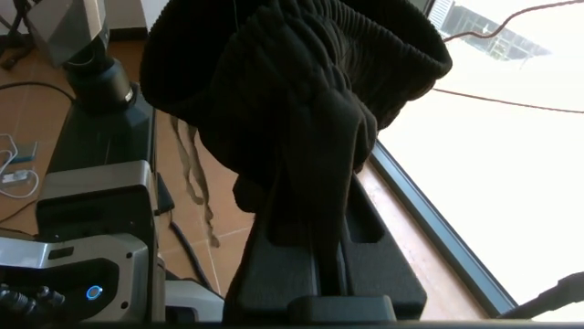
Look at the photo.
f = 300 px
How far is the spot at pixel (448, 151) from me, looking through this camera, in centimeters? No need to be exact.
142 centimeters
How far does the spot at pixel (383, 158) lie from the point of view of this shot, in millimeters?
1625 millimeters
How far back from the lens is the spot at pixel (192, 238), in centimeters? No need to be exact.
122 centimeters
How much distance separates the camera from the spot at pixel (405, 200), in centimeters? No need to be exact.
146 centimeters
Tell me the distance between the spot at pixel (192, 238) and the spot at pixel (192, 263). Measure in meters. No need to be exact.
0.11 meters
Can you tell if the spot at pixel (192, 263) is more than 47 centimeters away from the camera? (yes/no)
yes
